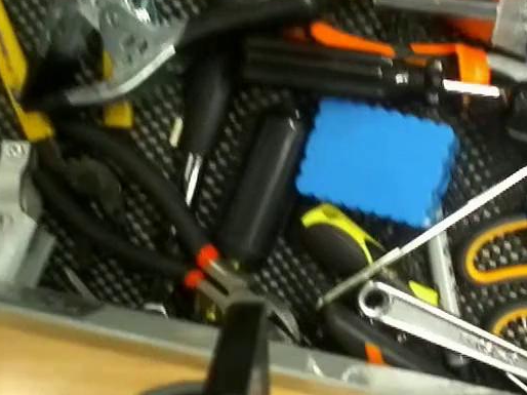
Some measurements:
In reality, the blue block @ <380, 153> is 5.0 centimeters wide.
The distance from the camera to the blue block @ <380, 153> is 37.1 centimeters.
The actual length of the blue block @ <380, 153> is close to 7.2 centimeters.
